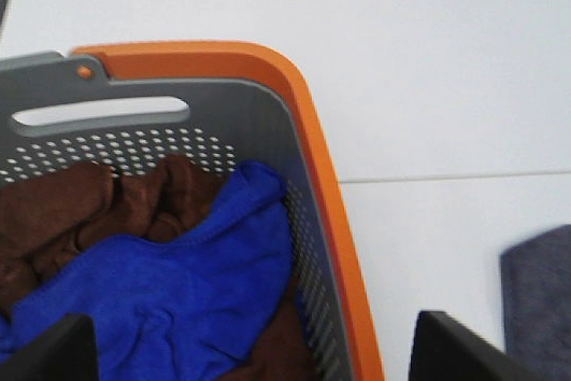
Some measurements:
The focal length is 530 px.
(1) Is the grey towel located at column 551, row 269 rightward of where the gripper currently is?
A: No
B: Yes
Solution: B
(2) Find the left/right offset of the brown cloth located at column 50, row 217 relative to the tips of the gripper.
A: 14.3 centimeters to the right
B: 14.3 centimeters to the left
Solution: B
(3) What's the left-right separation from the fingertips to the blue cloth located at column 181, row 309?
A: 4.6 centimeters to the right
B: 4.6 centimeters to the left
Solution: B
(4) Distance the end effector must still advance to draw even with the blue cloth located at column 181, row 309?
A: 175.8 centimeters
B: 88.1 centimeters
C: 44.2 centimeters
D: 22.1 centimeters
Solution: D
(5) Looking at this photo, what's the depth of the brown cloth located at column 50, row 217?
A: 64.0 centimeters
B: 38.6 centimeters
Solution: B
